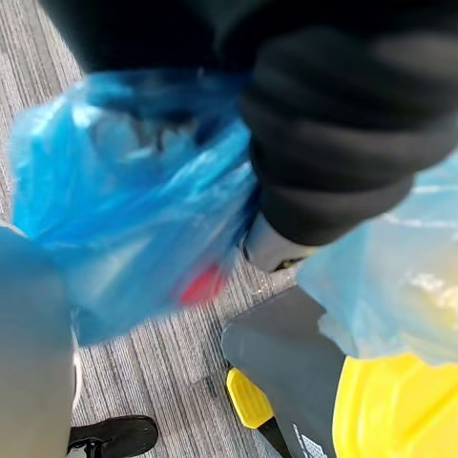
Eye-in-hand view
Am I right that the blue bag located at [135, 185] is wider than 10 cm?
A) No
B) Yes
A) No
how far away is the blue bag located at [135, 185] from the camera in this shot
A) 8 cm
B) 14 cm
A) 8 cm
